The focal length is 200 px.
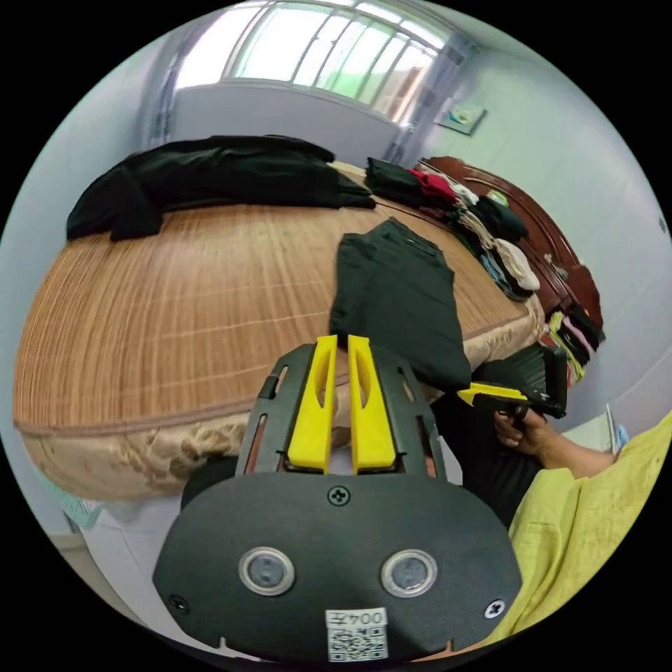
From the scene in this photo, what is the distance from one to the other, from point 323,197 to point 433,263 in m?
0.49

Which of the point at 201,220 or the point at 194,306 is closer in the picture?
the point at 194,306

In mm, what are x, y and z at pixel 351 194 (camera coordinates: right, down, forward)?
(61, -679, 761)

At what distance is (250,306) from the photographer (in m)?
0.34

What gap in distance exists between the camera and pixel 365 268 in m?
0.48

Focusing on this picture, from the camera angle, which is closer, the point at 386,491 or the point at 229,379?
the point at 386,491

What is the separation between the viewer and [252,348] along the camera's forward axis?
29.6 cm

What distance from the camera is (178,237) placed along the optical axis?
0.36 m

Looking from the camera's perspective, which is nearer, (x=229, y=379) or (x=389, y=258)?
(x=229, y=379)

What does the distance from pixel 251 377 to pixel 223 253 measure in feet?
1.01

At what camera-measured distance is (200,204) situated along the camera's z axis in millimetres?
440

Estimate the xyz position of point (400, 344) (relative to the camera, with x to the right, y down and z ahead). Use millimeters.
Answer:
(119, 2, 369)

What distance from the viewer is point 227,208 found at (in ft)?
1.60

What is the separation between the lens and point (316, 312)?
378 millimetres

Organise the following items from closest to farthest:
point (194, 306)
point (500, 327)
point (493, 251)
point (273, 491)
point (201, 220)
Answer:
point (273, 491) < point (194, 306) < point (201, 220) < point (500, 327) < point (493, 251)

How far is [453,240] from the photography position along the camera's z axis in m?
1.15

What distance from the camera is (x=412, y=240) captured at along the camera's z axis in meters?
0.73

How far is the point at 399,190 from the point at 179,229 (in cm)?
130.5

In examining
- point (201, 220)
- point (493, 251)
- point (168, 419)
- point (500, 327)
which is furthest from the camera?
point (493, 251)

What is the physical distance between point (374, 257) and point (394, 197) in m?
0.95

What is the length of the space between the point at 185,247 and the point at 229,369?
346 millimetres

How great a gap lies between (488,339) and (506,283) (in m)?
0.78

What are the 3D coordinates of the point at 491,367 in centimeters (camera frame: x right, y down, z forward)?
(49.6, 7.9, 52.3)
